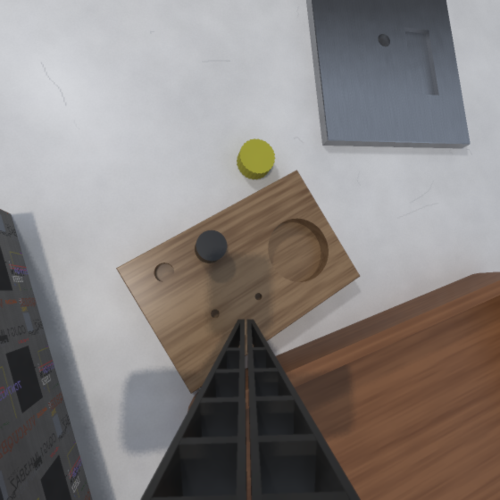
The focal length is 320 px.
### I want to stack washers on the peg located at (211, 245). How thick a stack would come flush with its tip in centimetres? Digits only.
1.4

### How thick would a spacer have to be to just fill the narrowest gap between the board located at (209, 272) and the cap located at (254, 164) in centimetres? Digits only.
0.8

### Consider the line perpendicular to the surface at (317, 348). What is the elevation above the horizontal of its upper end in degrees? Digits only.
0

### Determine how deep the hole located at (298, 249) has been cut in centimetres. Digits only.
1.1

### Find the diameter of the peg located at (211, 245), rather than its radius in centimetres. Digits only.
1.6

